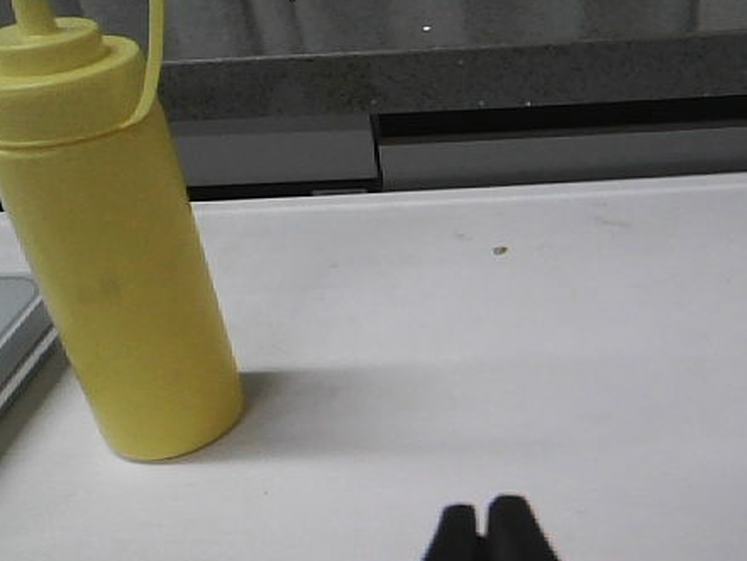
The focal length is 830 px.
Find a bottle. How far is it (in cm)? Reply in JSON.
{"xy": [77, 148], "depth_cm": 27.6}
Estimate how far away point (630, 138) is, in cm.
56.4
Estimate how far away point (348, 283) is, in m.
0.478
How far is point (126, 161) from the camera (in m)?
0.286
